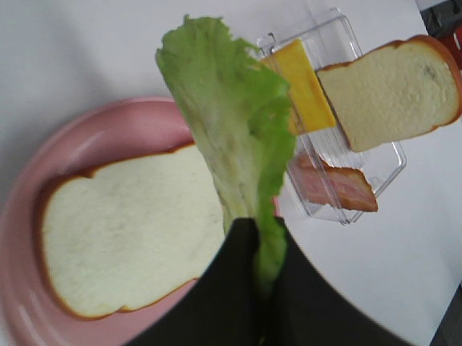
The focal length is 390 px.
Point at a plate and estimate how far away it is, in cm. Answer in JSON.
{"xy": [136, 126], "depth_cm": 29.6}
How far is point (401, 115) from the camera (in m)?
0.408
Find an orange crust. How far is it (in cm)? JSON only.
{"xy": [56, 183], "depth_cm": 25.0}
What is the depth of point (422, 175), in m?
0.571
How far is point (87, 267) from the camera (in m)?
0.245
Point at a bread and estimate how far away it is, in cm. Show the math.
Position in the image: (399, 91)
Endpoints: (379, 48), (412, 136)
Size in the image = √((412 - 379)² + (136 - 48)²) = 94 px
Actual size ≈ 9.7 cm
Distance = focal length × actual size / size in the image = 390 × 9.7 / 94 = 40.2 cm
